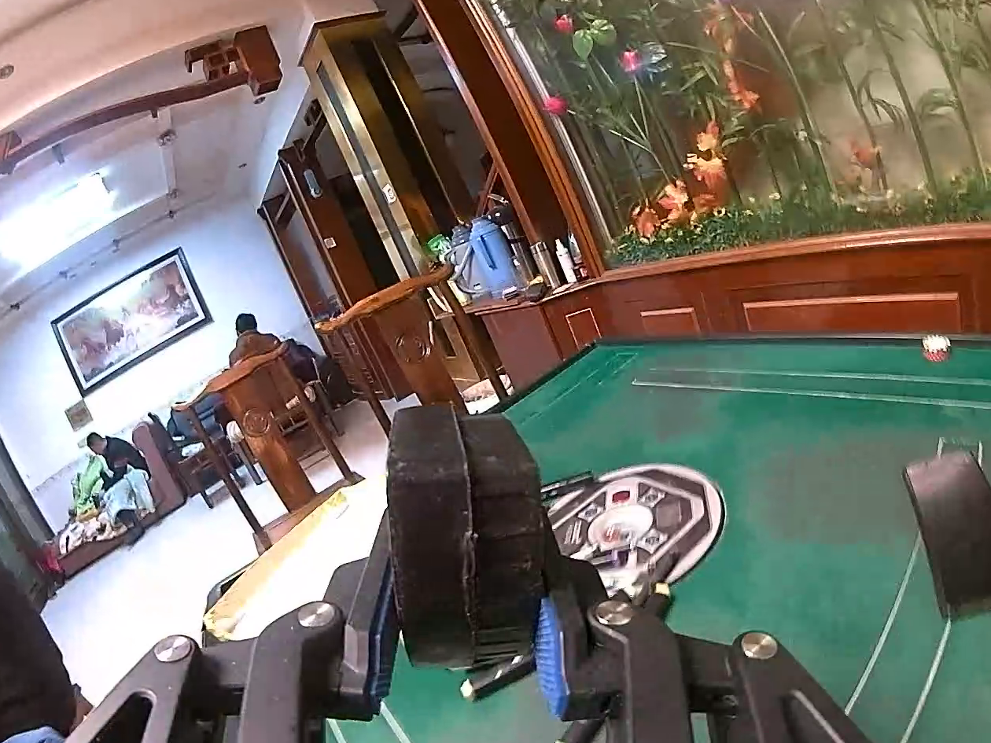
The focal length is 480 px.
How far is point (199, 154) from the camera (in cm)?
348.3
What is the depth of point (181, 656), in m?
0.063
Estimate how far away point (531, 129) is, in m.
1.564
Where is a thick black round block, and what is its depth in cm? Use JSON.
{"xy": [468, 534], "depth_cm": 8.5}
